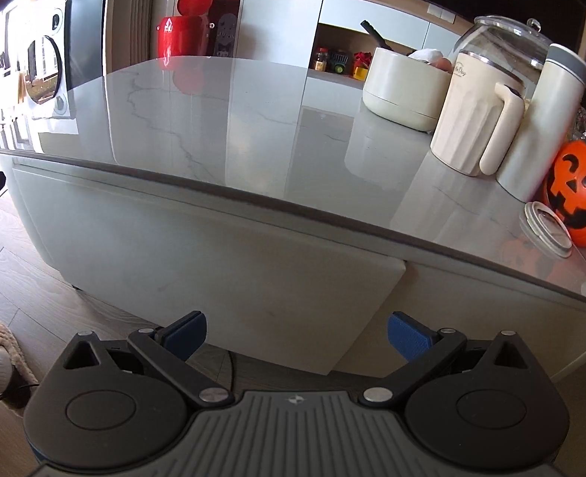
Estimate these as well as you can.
What depth does the camera see pixel [203, 133] at? Roughly is fine. Answer in a sentence.
Answer: Pixel [203, 133] sits about 23 cm away.
I'm trying to tell which is farther from the camera, pixel [358, 245] or pixel [203, 47]. Answer in a sentence.
Answer: Pixel [203, 47] is deeper.
Depth check: is pixel [179, 164] in front of pixel [247, 281] from the camera's point of view?
Answer: yes
Out of pixel [376, 78] and pixel [77, 353], which one is the farther away? Tell me briefly.
Answer: Probably pixel [376, 78].
Estimate the real-world distance between pixel [376, 78] and pixel [358, 245]. Roughly is fine. Tell me briefly.
Answer: Estimated: 28 cm.
Checking: how far is pixel [203, 133] from pixel [203, 47]? Roughly is fine. Answer in a sentence.
Answer: I'd say 125 cm.
